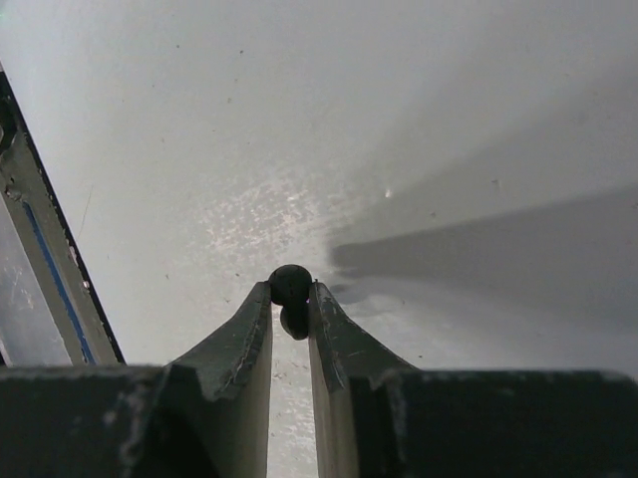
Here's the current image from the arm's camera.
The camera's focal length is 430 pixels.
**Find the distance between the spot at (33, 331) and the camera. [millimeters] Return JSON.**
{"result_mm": 486}

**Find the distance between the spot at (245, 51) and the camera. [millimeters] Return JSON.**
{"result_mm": 150}

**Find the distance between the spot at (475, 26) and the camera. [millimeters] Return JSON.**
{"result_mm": 103}

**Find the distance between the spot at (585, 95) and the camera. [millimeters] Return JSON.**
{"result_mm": 94}

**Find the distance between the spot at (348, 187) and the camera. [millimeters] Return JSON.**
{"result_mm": 141}

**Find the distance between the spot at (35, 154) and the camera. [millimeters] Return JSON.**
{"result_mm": 317}

